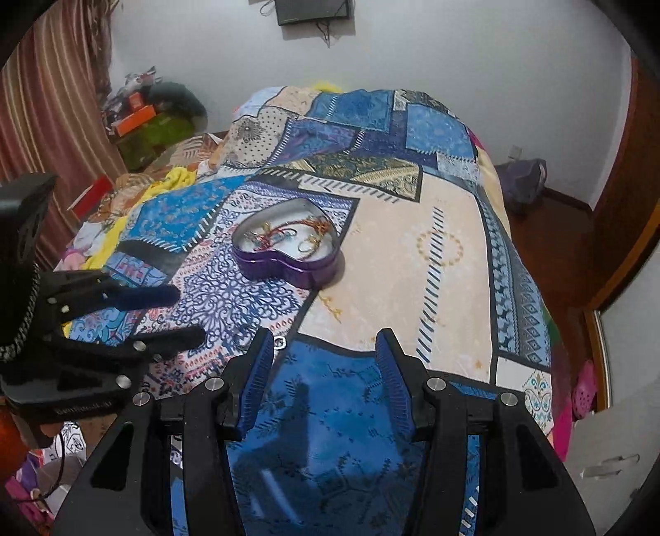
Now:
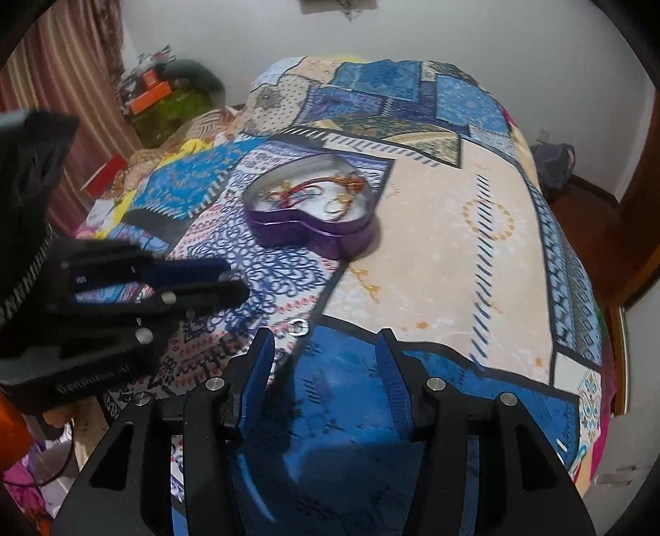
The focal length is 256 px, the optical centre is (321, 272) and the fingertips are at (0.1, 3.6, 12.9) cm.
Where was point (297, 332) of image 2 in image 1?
[278, 346]
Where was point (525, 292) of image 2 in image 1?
[468, 309]
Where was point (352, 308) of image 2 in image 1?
[320, 327]
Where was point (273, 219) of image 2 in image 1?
[257, 258]
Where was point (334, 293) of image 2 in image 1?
[306, 316]
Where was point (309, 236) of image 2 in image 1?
[286, 270]
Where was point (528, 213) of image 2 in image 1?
[478, 240]
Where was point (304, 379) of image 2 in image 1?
[285, 381]
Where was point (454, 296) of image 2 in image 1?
[404, 315]
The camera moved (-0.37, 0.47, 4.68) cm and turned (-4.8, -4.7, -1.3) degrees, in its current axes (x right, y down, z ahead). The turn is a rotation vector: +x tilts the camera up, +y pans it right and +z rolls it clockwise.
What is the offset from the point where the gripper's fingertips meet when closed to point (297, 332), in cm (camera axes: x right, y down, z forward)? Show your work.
Match in image 1: (278, 346)
Lens distortion: too large to triangulate
Depth by eye ≈ 14.3 cm
Right of the camera = (x - centre x) * depth / focal length = (297 - 321) * 14.3 / 256 = -1.3 cm
Down from the camera = (y - centre y) * depth / focal length = (332 - 272) * 14.3 / 256 = 3.4 cm
From the fingertips = (right, down, depth) - fingertips = (-1.3, 3.4, 14.3) - (0.1, 3.6, 12.9) = (-1.4, -0.2, 1.4) cm
Between the fingers? maybe
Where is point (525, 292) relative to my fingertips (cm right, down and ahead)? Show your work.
Match in image 1: (468, 309)
Lens distortion: too large to triangulate
Depth by eye ≈ 14.7 cm
Right of the camera ≈ 15.5 cm
Down from the camera ≈ 1.5 cm
From the fingertips = (right, down, depth) - fingertips = (15.5, 1.5, 14.7) - (0.1, 3.6, 12.9) = (15.4, -2.1, 1.8) cm
Between the fingers? no
